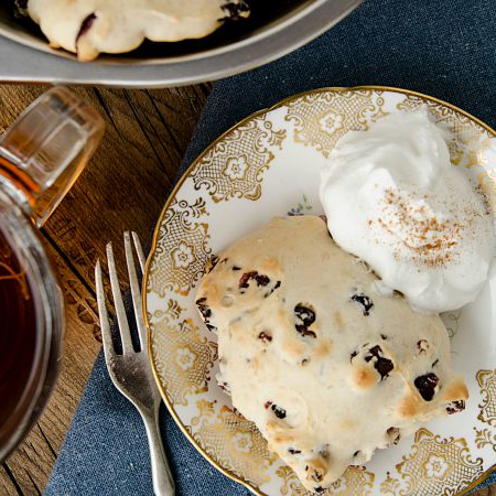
Query: Give the depth of the fork tine @ x=136, y=289 relative to the camera.
Result: 41.6 cm.
Query: The surface at x=216, y=299 — depth?
Result: 38.5 cm.
Query: depth of the whipped cream dollop
Result: 38.2 cm.
Query: If you measured from the camera, would the surface at x=290, y=237 or the surface at x=21, y=18 be closer?
Result: The surface at x=21, y=18.
Query: I need to know if the surface at x=351, y=200 is closer than 71 cm to the camera. (Y/N)
Result: Y.
Query: Report the point-to-point distance between the fork tine @ x=136, y=289 and the whipped cream dollop @ x=408, y=212.
Result: 11.0 cm.
